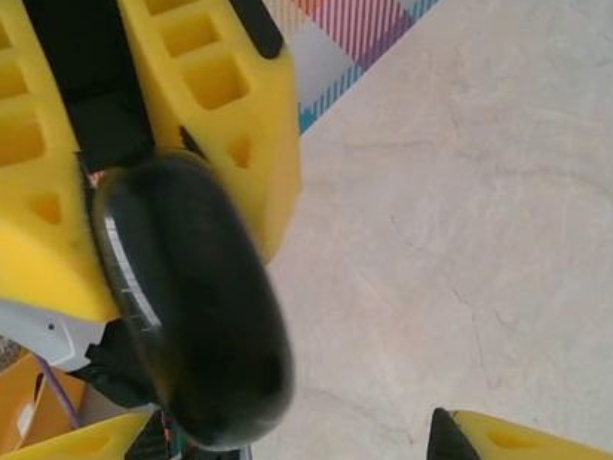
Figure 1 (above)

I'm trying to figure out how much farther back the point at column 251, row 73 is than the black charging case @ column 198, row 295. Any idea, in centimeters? Along the optical axis, the point at column 251, row 73 is offset behind the black charging case @ column 198, row 295 by 2.7cm.
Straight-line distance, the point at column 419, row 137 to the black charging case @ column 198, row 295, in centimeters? The real-world distance between the point at column 419, row 137 and the black charging case @ column 198, row 295 is approximately 50.9cm.
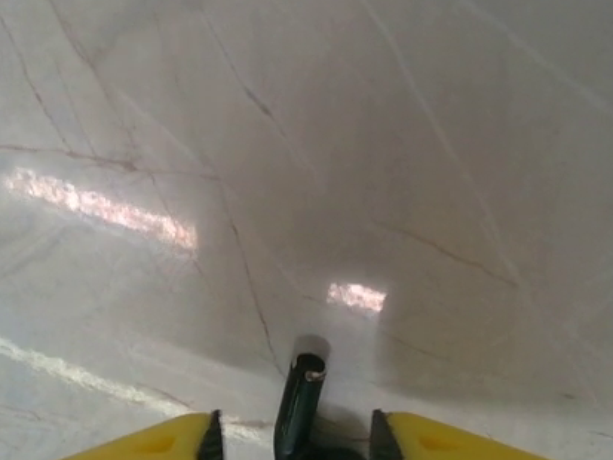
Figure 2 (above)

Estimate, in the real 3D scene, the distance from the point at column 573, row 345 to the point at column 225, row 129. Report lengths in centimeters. The vector from the point at column 573, row 345 to the point at column 225, row 129 has a length of 6.4cm.
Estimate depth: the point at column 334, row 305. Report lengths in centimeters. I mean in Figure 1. The range from the camera to the point at column 334, row 305 is 52.9cm.
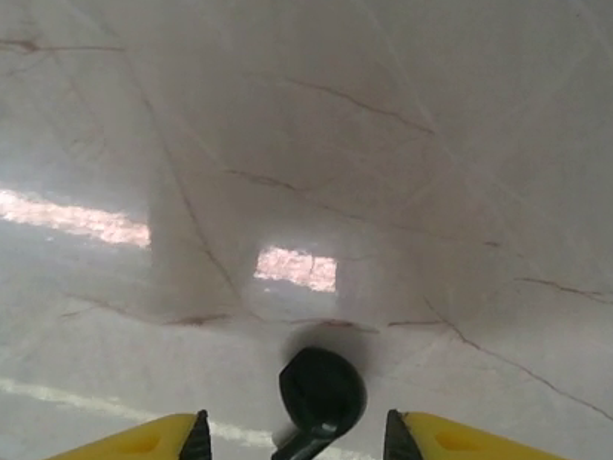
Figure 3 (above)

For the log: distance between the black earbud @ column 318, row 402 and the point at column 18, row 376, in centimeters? The black earbud @ column 318, row 402 and the point at column 18, row 376 are 6.0cm apart.
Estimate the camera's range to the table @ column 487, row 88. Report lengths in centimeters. The range from the camera to the table @ column 487, row 88 is 8.8cm.
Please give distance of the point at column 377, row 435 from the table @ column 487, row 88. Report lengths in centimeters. Taking depth into account, the point at column 377, row 435 and the table @ column 487, row 88 are 7.3cm apart.
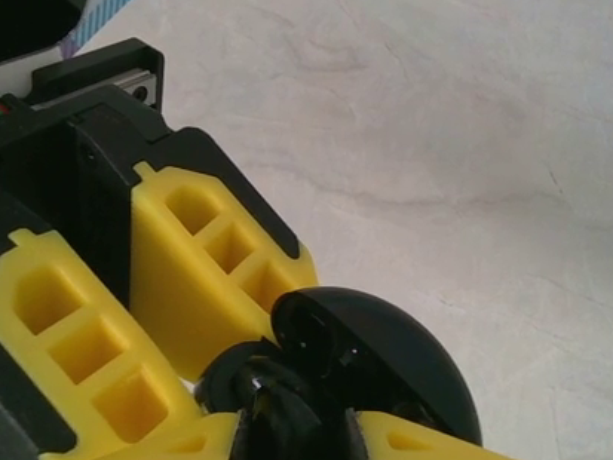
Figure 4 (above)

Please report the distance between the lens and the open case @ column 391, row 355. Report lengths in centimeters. Seen from the camera, the open case @ column 391, row 355 lies at a depth of 10.1cm.
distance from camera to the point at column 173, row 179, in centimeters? The camera is separated from the point at column 173, row 179 by 12.1cm.
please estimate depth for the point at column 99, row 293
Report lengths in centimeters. From the lens, the point at column 99, row 293 is about 10.1cm away.
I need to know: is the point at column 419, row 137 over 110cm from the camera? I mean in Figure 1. no
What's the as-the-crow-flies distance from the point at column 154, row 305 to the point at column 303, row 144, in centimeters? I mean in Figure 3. Between the point at column 154, row 305 and the point at column 303, row 144, the distance is 4.1cm.
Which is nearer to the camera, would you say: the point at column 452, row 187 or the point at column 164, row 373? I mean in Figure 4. Of the point at column 452, row 187 and the point at column 164, row 373, the lower depth value goes to the point at column 164, row 373.
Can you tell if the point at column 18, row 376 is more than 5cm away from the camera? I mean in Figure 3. yes
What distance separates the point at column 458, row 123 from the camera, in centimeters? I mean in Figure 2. Relative to the camera, the point at column 458, row 123 sits at a depth of 8.0cm.
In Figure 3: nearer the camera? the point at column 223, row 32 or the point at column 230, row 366 Of the point at column 230, row 366 and the point at column 223, row 32, the one nearer the lens is the point at column 223, row 32.
